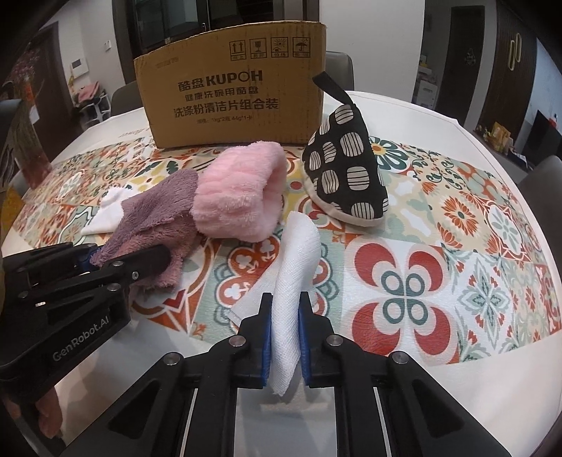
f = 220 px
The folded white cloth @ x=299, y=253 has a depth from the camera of 12 cm.
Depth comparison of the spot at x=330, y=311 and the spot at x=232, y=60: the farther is the spot at x=232, y=60.
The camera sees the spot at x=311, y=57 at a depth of 15 cm.
